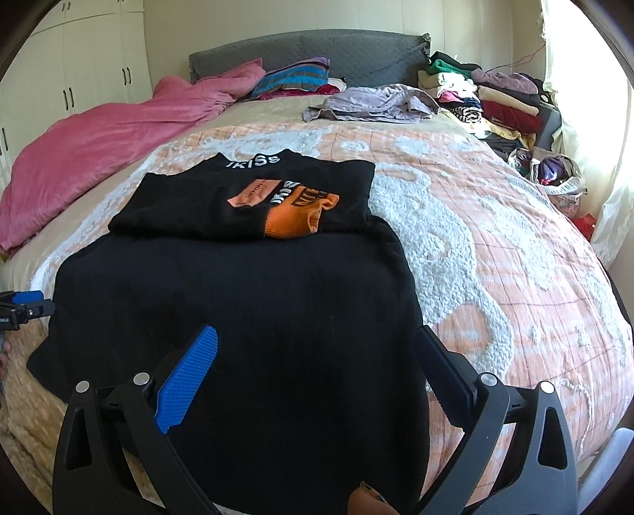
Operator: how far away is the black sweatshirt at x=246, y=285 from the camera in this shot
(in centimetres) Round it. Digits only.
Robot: 18
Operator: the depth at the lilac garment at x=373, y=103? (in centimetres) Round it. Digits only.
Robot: 71
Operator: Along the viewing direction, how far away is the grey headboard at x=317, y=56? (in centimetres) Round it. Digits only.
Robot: 147
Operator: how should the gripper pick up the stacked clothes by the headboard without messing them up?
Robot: support the pile from underneath
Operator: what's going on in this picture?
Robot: a gripper is reaching over a bed where a black top with printed lettering is laid out, with more clothes and bedding around it.
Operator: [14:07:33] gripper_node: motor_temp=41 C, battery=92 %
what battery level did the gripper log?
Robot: the battery was at 92 %.
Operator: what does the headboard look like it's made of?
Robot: it looks like it's covered in grey padded fabric.
